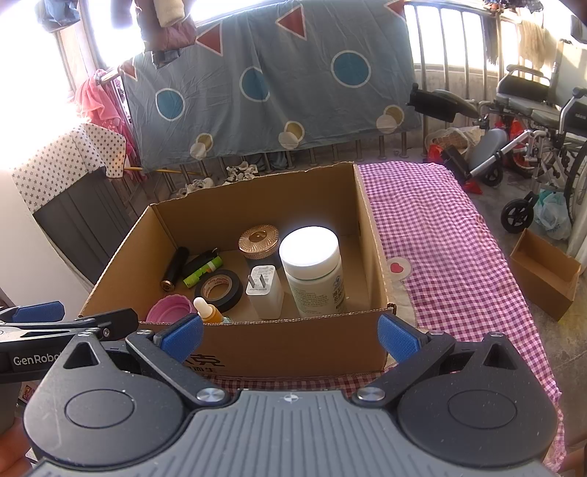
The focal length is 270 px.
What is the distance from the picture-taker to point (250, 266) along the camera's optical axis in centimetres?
36.7

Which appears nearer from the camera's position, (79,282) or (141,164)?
(79,282)

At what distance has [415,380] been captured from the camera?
6.1 centimetres

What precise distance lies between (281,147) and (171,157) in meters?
0.716

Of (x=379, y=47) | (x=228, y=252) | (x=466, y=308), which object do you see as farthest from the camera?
(x=379, y=47)

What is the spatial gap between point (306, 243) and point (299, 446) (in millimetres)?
193

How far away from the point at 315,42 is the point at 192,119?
0.826 metres

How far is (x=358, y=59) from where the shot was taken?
113.4 centimetres

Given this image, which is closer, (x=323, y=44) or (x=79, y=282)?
(x=79, y=282)

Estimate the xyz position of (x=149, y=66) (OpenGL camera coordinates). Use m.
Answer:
(-0.827, 1.070, -1.179)

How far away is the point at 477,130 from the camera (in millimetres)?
1143

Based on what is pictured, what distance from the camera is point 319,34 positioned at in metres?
1.067

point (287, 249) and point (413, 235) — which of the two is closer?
point (287, 249)

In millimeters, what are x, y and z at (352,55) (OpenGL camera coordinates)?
(311, 998, -1125)

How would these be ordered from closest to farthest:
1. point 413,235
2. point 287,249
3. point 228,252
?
point 287,249 < point 413,235 < point 228,252

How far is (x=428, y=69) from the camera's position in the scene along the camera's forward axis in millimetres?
1135

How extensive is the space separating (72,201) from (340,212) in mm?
1115

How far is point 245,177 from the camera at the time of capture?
4.829ft

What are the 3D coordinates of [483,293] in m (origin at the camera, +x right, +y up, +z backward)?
(0.224, -0.050, -0.260)

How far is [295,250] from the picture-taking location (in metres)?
0.227

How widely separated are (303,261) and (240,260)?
0.643 ft

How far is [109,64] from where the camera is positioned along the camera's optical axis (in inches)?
51.38

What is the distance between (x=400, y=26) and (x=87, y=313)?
5.328 feet
